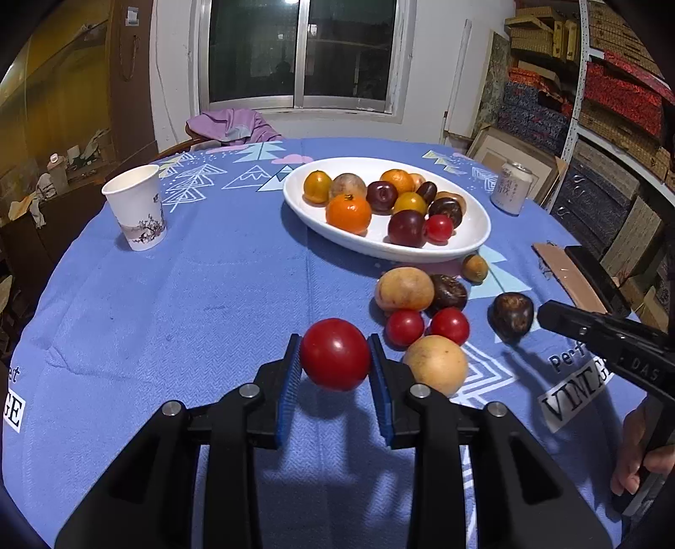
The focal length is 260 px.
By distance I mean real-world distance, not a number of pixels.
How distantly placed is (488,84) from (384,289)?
177.1cm

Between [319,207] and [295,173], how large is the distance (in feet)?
0.201

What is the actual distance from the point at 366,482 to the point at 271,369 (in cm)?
9.1

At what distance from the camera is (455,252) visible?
212 millimetres

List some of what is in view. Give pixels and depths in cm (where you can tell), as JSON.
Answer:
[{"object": "tan fruit", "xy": [437, 365], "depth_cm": 14.2}, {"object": "red tomato", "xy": [336, 357], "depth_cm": 10.2}, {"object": "dark water chestnut", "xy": [448, 292]}, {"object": "drink can", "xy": [513, 190], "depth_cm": 35.5}, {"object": "yellow fruit", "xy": [404, 289], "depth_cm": 17.1}, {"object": "paper cup", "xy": [135, 207], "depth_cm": 20.6}]

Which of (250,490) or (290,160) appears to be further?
(290,160)

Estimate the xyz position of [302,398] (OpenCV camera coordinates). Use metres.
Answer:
(-0.019, 0.074, 0.149)

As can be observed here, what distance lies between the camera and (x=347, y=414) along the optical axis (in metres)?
0.143

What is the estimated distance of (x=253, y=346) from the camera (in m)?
0.173

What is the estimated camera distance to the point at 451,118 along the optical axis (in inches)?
49.26

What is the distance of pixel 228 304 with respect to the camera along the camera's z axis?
7.80 inches

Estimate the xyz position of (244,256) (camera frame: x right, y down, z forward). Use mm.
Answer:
(-88, -22, 243)

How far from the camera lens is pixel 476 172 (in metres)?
0.522

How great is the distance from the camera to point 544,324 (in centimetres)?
13.5

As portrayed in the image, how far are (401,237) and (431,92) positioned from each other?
1.484m

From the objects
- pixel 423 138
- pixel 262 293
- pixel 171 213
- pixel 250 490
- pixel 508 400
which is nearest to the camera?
pixel 250 490

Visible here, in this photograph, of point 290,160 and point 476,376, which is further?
point 290,160

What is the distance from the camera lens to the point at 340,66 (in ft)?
3.620
